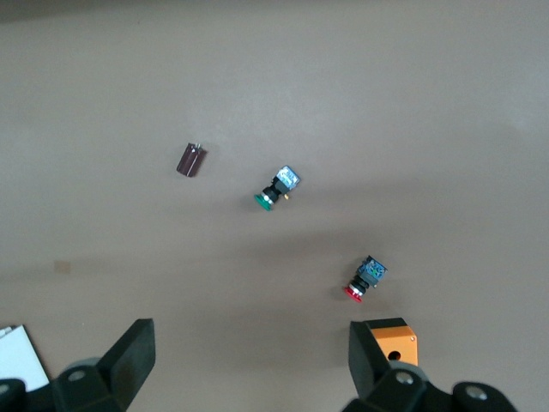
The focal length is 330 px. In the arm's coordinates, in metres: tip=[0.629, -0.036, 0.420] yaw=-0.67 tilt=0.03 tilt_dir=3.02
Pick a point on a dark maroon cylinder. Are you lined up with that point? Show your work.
Dark maroon cylinder: pixel (193, 156)
Where the gripper would land: (275, 209)
Gap right in the picture: about -0.132 m
Gap up in the picture: about 0.094 m
Picture right, in the arm's axes = (cos(yaw), sin(yaw)) = (cos(-0.67), sin(-0.67)) = (0.784, -0.621)
Picture up, in the arm's axes = (-sin(yaw), cos(yaw)) = (0.621, 0.784)
Move = gap right * picture right + gap up * picture up = -0.132 * (0.784, -0.621) + 0.094 * (0.621, 0.784) = (-0.045, 0.156) m
Goal = tip + move = (0.629, -0.036) + (-0.045, 0.156) = (0.584, 0.120) m
Distance to move = sqrt((-0.045)^2 + 0.156^2) = 0.162 m
Lined up (within 0.02 m)? 0.162 >= 0.02, so no
